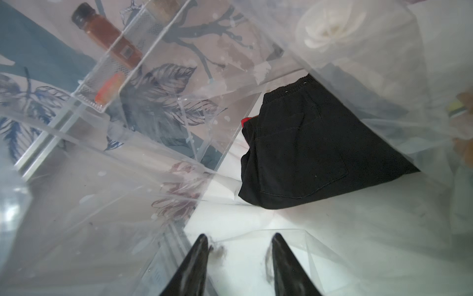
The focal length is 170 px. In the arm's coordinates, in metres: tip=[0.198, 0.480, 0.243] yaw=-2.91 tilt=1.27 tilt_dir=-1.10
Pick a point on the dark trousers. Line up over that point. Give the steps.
Dark trousers: at (306, 154)
Where the gripper would land: (338, 279)
Gap right in the picture: about 0.020 m, ignoring height (the point only appears left of the landing spot because of the viewpoint)
Gap up in the picture: about 0.166 m
Picture right, in the arm's axes = (cos(yaw), sin(yaw)) = (cos(-2.91), sin(-2.91)) = (-0.973, -0.230)
Picture up, in the arm's axes = (-sin(yaw), cos(yaw)) = (0.230, -0.973)
Move = gap right * picture right + gap up * picture up = 0.020 * (-0.973, -0.230) + 0.166 * (0.230, -0.973) = (0.019, -0.166) m
Goal = tip + move = (0.198, 0.480) + (0.019, -0.166) = (0.217, 0.314) m
Distance to move = sqrt(0.019^2 + (-0.166)^2) = 0.167 m
Lined up to begin with (within 0.02 m)? 0.167 >= 0.02, so no
